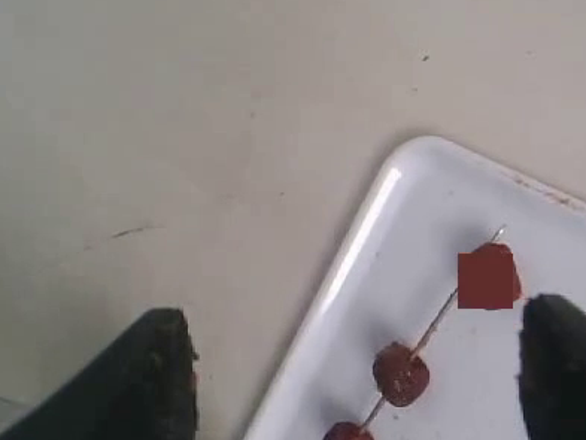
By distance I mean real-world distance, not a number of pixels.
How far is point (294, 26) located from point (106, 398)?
0.444 m

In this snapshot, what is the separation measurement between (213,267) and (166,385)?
0.399 metres

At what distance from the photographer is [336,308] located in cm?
41.8

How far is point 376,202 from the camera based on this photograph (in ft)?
1.343

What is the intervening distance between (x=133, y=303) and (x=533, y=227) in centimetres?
31.7

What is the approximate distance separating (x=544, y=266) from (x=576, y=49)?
110 millimetres

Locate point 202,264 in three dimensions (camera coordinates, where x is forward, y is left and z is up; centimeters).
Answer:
(51.4, 6.2, -3.0)

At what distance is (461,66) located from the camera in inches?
15.79

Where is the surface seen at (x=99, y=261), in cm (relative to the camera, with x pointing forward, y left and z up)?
(60.2, 15.3, -3.2)

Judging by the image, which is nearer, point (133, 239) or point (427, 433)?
point (427, 433)

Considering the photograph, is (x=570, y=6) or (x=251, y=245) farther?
(x=251, y=245)

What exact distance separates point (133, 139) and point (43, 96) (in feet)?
0.601

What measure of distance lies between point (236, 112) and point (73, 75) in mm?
256

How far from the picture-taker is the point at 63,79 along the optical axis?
28.50 inches

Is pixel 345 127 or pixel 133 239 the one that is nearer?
pixel 345 127

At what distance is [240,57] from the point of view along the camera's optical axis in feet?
1.775

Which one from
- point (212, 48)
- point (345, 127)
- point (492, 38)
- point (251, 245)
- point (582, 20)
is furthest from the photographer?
point (212, 48)

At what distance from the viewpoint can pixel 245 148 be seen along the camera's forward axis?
0.513 m

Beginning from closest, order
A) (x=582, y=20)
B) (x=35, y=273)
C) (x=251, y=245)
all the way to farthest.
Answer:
1. (x=582, y=20)
2. (x=251, y=245)
3. (x=35, y=273)

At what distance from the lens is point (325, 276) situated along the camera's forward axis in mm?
423

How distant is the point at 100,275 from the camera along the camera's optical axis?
1.953 ft

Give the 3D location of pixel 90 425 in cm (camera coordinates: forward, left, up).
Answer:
(8.6, 2.2, -2.2)

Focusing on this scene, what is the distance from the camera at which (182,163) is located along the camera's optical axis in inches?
22.01
